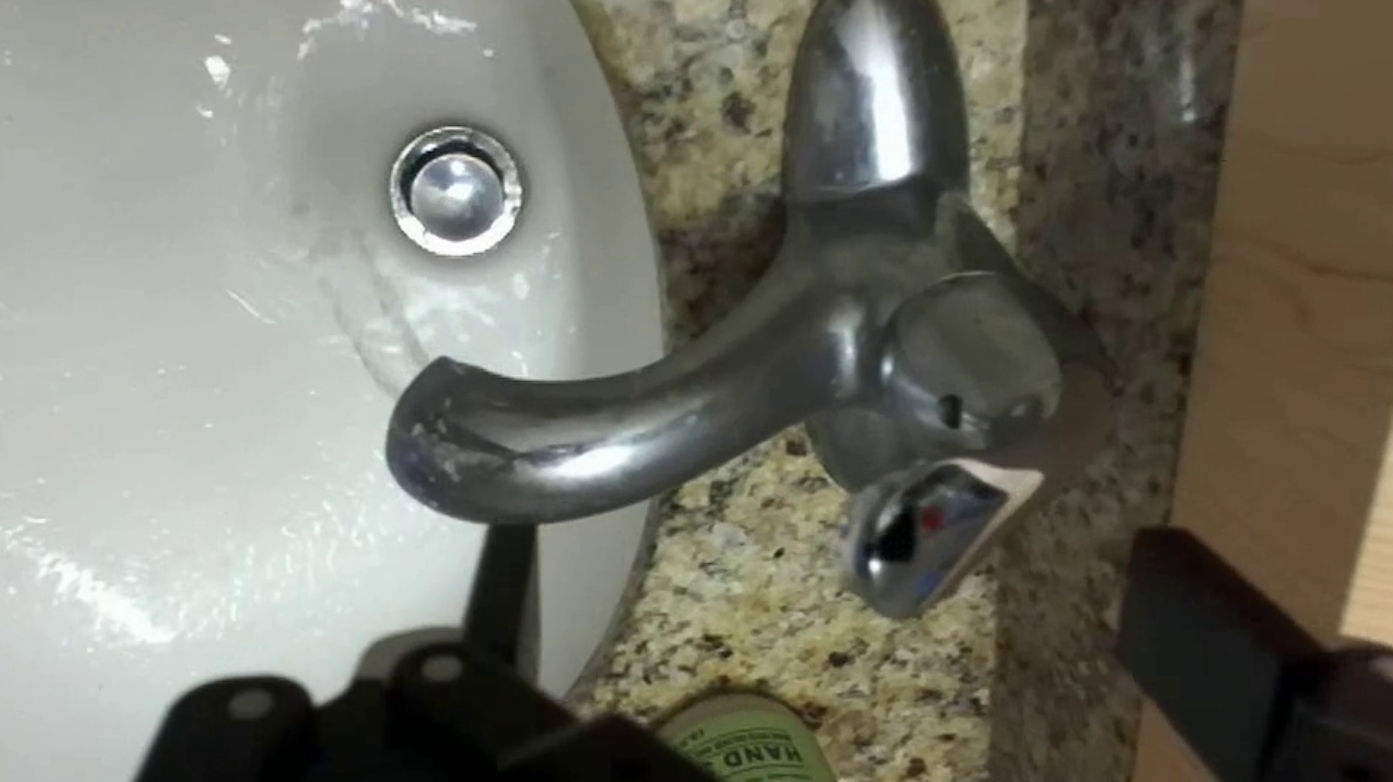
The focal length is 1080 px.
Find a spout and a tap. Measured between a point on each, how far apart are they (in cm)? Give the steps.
Spout: at (517, 453), depth ~ 23.9 cm
Tap: at (896, 343), depth ~ 25.2 cm
Offset in the image plane ~ 9.1 cm
Depth offset = 25.2 - 23.9 = 1.3 cm
Total distance = sqrt(offset in the image plane**2 + depth offset**2) = sqrt(9.1**2 + 1.3**2) = 9.2 cm
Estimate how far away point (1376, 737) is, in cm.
9.8
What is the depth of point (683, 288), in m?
0.310
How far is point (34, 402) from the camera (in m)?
0.409
